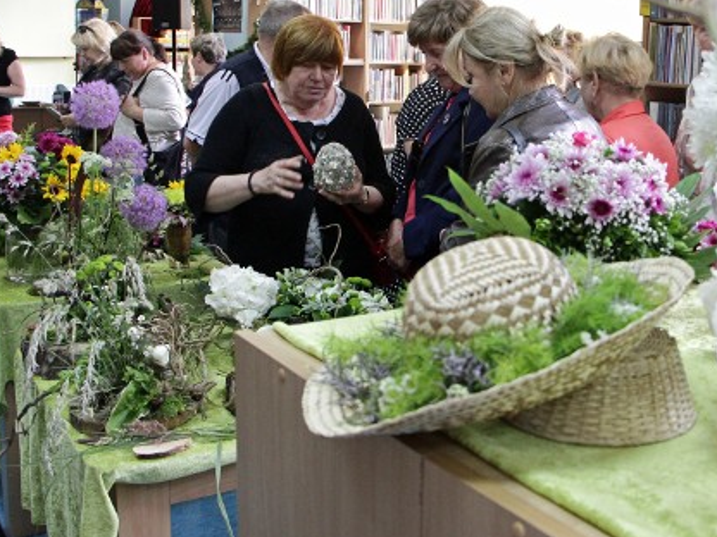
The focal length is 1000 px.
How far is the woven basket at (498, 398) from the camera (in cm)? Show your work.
Edge pixels: (301, 416), (694, 278)
Physical size ≈ 36.0 cm
Apparent size = √((694 - 301)² + (416 - 278)²) = 417 px
Depth = focal length · physical size / apparent size = 1000 · 36.0 / 417 = 86.3 cm
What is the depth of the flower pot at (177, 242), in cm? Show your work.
Edge pixels: (181, 220), (181, 264)
Physical size ≈ 12.6 cm
Apparent size = 264 - 220 = 44 px
Depth = focal length · physical size / apparent size = 1000 · 12.6 / 44 = 286.4 cm
